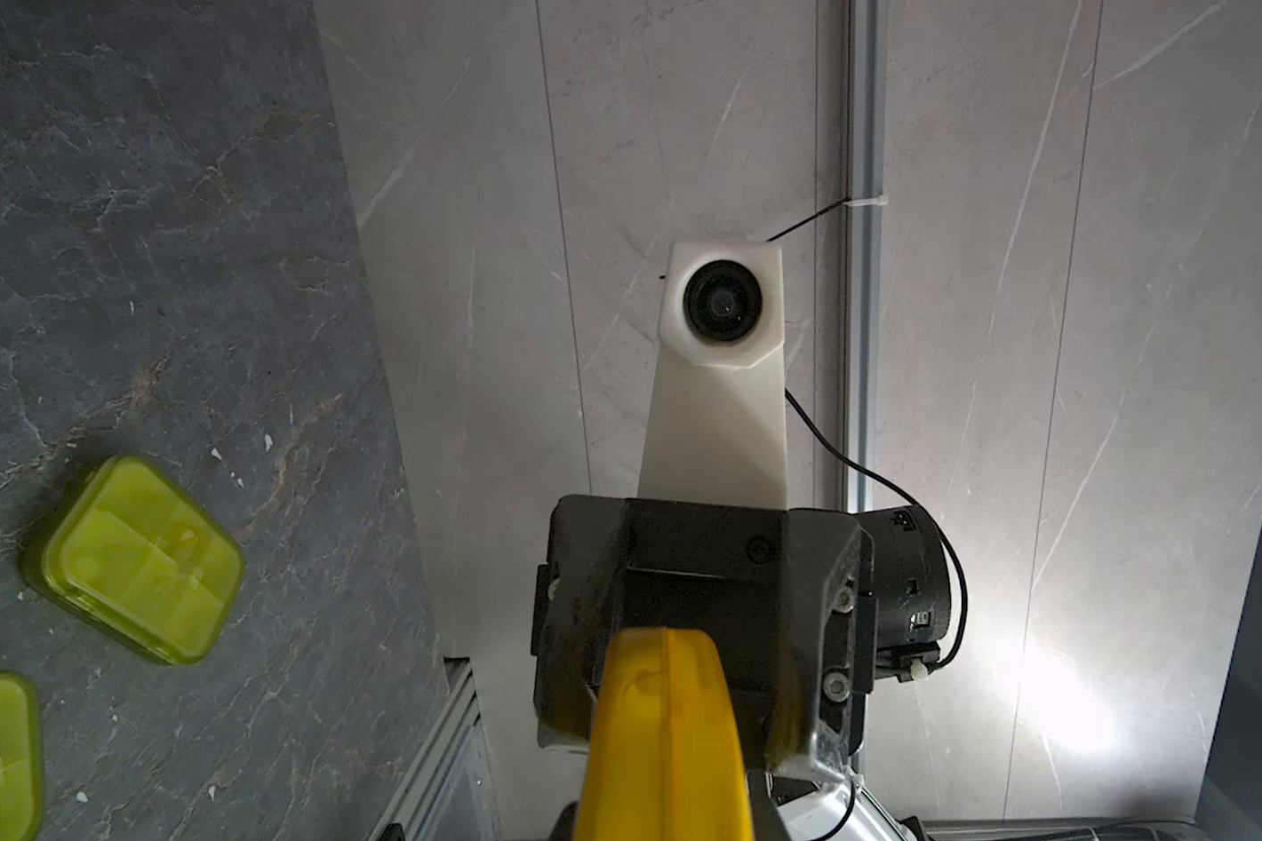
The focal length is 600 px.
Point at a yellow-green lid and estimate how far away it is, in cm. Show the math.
Position in the image: (139, 560)
Opposite edges: (70, 506), (222, 624)
Span in pixels = √((222 − 70)² + (624 − 506)²) = 192 px
Actual span ≈ 9.0 cm
Depth = focal length × actual span / span in pixels = 600 × 9.0 / 192 = 28.1 cm
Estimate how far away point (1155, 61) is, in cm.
54.1
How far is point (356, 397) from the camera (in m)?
0.525
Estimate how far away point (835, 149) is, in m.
0.568
